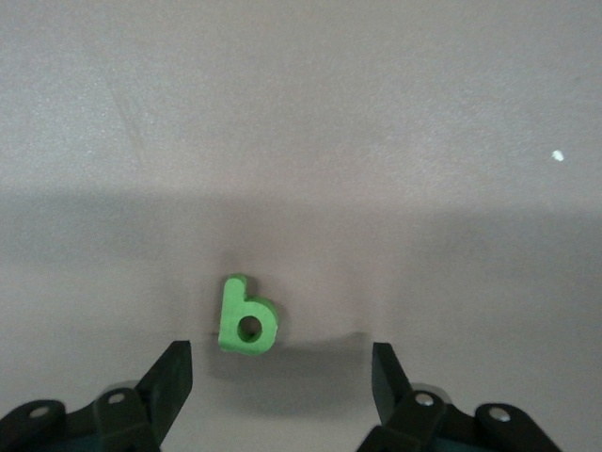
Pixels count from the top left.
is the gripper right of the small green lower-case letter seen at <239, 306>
Yes
